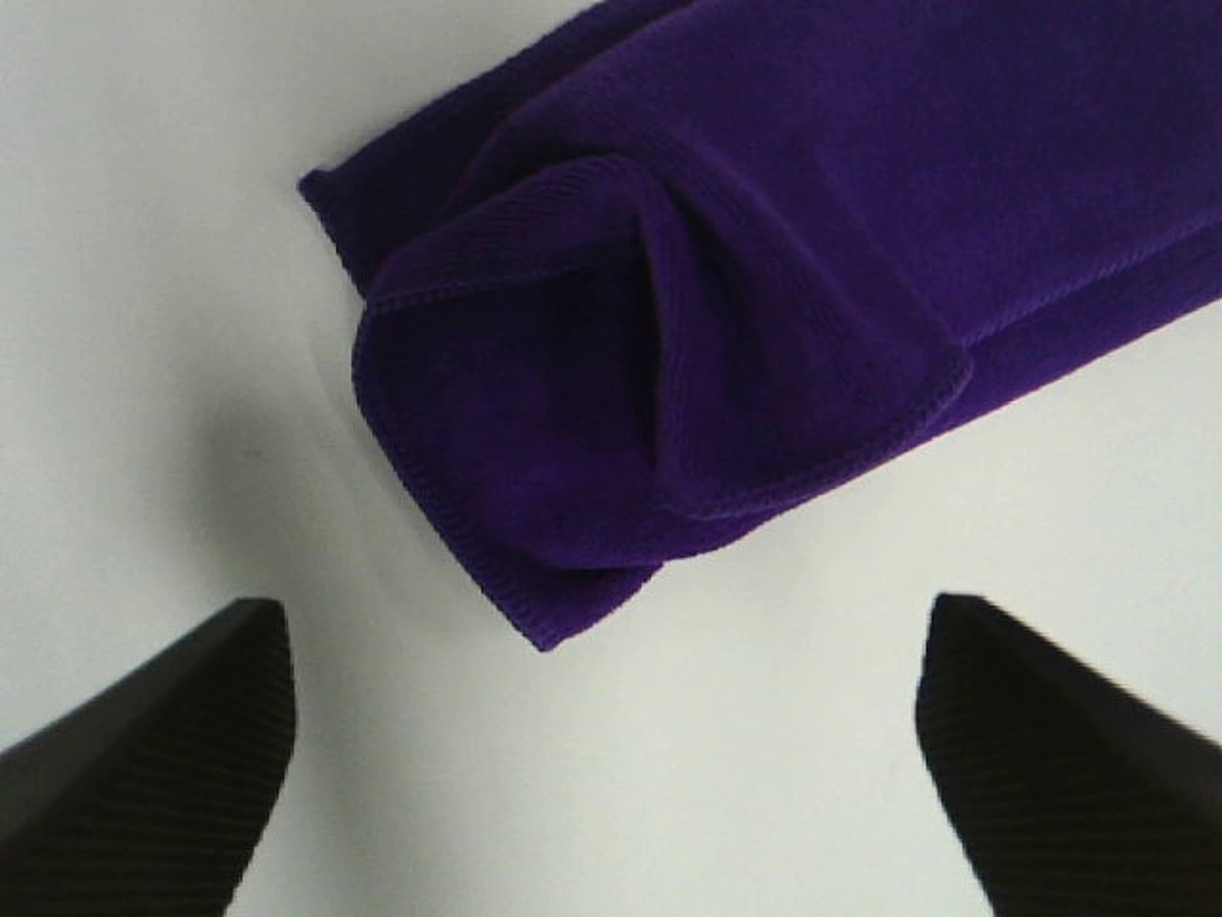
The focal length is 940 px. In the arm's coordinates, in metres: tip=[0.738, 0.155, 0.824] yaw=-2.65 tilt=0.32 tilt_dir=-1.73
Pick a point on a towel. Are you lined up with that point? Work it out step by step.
Towel: pixel (715, 253)
Where the gripper would land: (520, 519)
Gap right in the picture ≈ 0.037 m
Gap up in the picture ≈ 0.058 m
Picture right, in the arm's axes = (cos(yaw), sin(yaw)) = (cos(-2.65), sin(-2.65)) = (-0.882, -0.472)
Picture up, in the arm's axes = (-sin(yaw), cos(yaw)) = (0.472, -0.882)
Move = gap right × picture right + gap up × picture up = 0.037 × (-0.882, -0.472) + 0.058 × (0.472, -0.882) = (-0.005, -0.069) m
Goal = tip + move = (0.738, 0.155) + (-0.005, -0.069) = (0.733, 0.086) m
Distance to move = √((-0.005)² + (-0.069)²) = 0.069 m
Lined up (within 0.02 m)? 0.069 ≥ 0.02, so no
